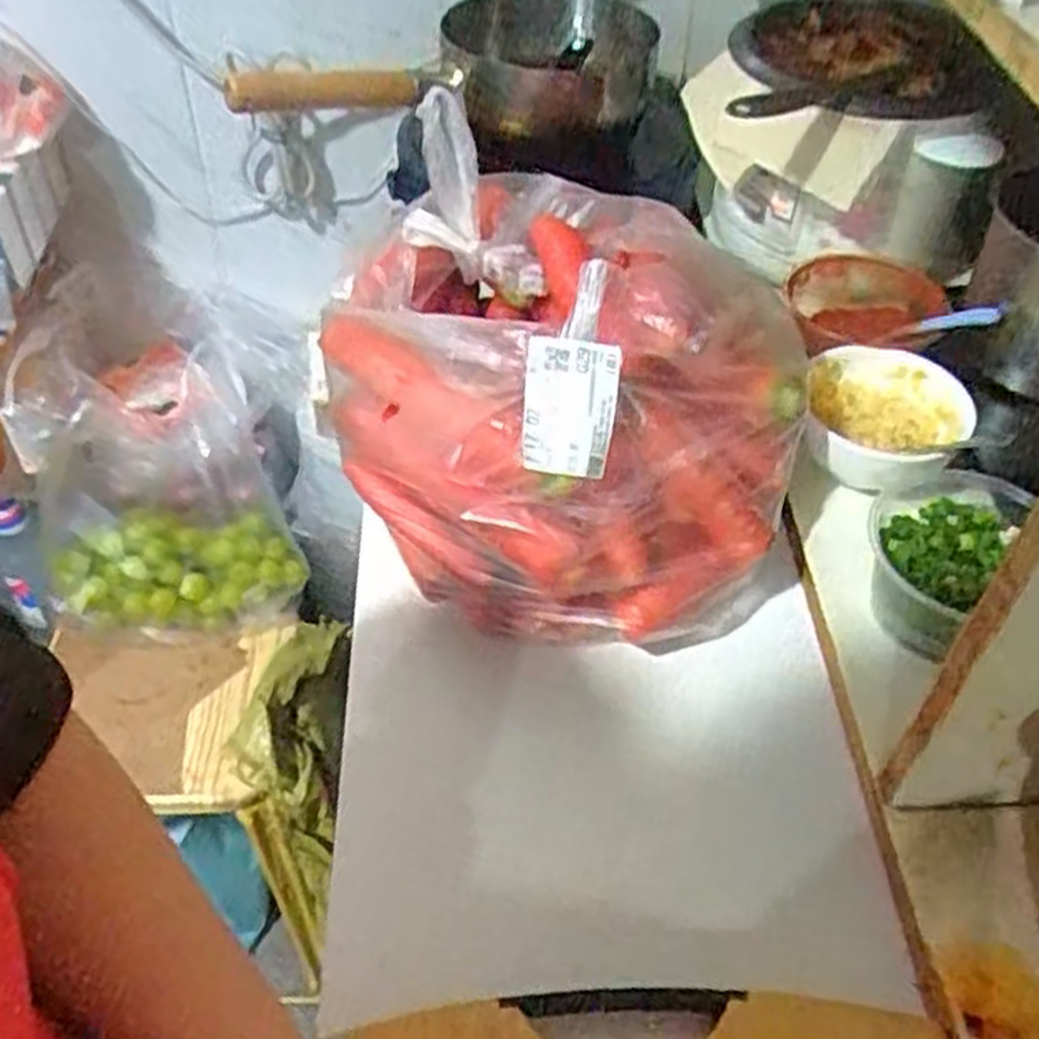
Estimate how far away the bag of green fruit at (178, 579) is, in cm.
110.8
